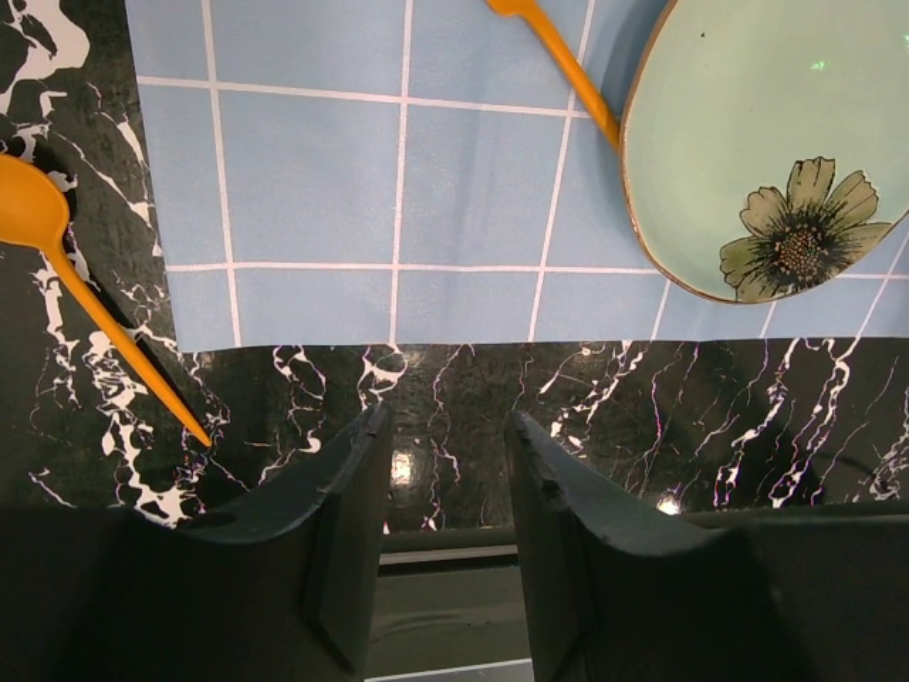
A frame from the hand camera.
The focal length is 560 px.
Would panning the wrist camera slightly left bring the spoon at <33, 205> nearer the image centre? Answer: Yes.
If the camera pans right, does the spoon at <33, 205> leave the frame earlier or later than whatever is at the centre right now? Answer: Earlier.
